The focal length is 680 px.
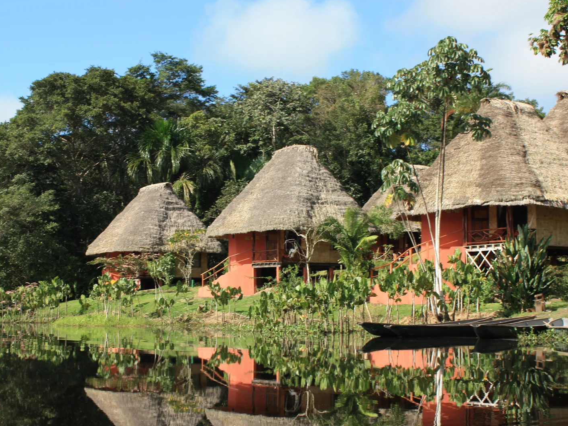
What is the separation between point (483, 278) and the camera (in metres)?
16.7

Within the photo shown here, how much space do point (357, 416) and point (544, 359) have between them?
18.3ft

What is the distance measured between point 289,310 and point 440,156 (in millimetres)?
6154

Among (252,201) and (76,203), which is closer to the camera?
(252,201)

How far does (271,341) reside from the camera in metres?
15.0

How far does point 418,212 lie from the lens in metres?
20.3

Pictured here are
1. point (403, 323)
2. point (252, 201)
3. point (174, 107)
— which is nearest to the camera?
point (403, 323)

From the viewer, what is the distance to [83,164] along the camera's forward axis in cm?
3350

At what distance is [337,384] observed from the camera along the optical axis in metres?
8.77

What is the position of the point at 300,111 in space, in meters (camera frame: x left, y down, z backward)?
(-0.76, -4.68, -31.38)

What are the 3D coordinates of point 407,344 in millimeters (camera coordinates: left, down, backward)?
(-2502, 2680, -13884)

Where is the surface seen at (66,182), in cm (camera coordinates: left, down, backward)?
(1074, -149, -3296)

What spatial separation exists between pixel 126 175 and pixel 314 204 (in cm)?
1449

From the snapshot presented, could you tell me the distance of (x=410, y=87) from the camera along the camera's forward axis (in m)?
16.3

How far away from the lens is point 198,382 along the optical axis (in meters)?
9.25

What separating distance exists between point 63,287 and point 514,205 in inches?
614

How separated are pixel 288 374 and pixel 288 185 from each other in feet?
42.9

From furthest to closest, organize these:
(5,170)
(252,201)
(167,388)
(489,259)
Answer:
(5,170)
(252,201)
(489,259)
(167,388)

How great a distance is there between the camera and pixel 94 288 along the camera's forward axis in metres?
22.9

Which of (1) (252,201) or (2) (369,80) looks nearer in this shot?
(1) (252,201)

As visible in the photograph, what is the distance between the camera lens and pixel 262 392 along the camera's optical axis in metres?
8.37

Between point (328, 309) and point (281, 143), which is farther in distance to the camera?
point (281, 143)

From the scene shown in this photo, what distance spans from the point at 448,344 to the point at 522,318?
4.88 feet
